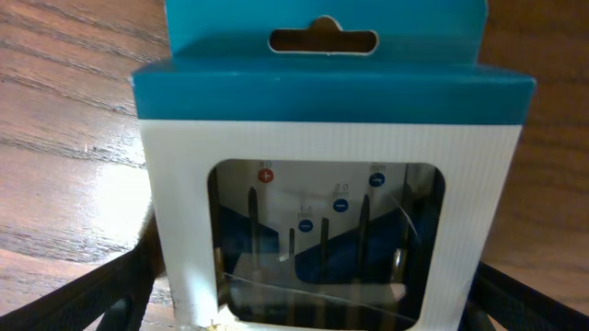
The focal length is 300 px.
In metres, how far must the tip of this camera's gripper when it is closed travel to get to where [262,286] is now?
0.016

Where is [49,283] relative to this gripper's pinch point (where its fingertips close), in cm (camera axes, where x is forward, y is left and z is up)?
(0.7, 8.3, -0.6)

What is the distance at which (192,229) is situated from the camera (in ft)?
0.217

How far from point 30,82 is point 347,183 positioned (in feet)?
0.286

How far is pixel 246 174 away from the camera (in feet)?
0.258

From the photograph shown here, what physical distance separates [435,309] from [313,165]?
46 millimetres

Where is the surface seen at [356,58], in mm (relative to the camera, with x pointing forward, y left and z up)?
(70, -15, 25)

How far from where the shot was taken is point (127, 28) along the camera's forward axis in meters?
0.072

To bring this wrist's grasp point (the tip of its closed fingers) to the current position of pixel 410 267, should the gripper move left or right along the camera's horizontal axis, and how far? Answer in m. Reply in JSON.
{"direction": "right", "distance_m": 0.031}

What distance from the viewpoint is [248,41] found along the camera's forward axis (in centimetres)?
7.1

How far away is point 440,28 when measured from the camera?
0.228 ft

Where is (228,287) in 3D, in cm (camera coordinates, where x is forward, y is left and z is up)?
(7.7, 1.6, -3.2)

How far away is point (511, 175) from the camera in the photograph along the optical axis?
85 millimetres

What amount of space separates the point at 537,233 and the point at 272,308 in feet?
0.275

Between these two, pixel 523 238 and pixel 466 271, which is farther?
pixel 523 238

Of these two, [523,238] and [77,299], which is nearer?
[77,299]

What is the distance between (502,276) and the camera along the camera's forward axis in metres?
0.074

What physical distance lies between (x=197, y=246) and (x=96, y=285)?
28 mm

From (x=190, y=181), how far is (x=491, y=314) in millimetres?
74

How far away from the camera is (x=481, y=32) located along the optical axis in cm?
6.9

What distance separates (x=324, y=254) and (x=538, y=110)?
0.225 feet

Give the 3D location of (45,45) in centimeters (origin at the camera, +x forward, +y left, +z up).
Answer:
(7.4, 6.2, 3.0)

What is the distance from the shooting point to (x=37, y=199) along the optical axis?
0.090 metres
